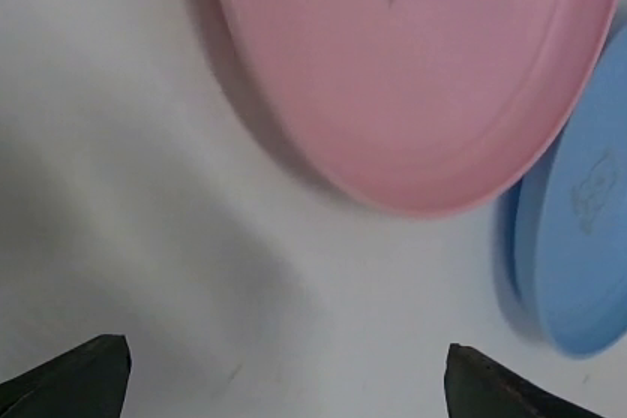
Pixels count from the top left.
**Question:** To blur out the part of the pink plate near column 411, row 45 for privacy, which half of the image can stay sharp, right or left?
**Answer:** left

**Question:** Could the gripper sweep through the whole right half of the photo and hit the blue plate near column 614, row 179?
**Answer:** yes

